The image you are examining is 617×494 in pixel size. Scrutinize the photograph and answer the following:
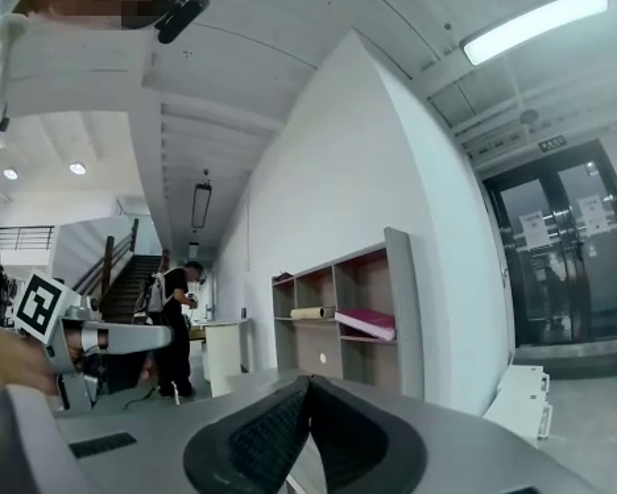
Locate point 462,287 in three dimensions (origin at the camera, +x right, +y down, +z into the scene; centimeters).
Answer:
(55.1, 12.9, 59.7)

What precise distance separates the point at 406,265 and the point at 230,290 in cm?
304.4

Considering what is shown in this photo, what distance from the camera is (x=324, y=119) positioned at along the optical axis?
1190 mm

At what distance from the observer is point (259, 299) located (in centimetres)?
184.1

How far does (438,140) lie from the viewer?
105.2cm

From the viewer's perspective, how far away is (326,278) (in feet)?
3.250

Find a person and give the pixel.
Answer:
[178, 324]

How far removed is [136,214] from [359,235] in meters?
7.487

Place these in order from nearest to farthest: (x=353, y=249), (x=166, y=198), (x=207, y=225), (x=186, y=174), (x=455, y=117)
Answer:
1. (x=353, y=249)
2. (x=455, y=117)
3. (x=186, y=174)
4. (x=166, y=198)
5. (x=207, y=225)

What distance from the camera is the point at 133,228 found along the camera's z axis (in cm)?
527.1

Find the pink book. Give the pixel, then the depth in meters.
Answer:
(367,322), 0.561 meters

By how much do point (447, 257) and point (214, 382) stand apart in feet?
6.247

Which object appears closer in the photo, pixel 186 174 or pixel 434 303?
pixel 434 303

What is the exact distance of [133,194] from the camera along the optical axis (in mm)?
4989

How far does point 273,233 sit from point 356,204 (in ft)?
3.102

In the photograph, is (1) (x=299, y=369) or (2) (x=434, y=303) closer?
(2) (x=434, y=303)

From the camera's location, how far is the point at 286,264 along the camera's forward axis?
139.4cm

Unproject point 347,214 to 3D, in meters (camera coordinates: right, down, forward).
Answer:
(0.180, -0.156, 0.923)

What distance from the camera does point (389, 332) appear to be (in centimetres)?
48.8
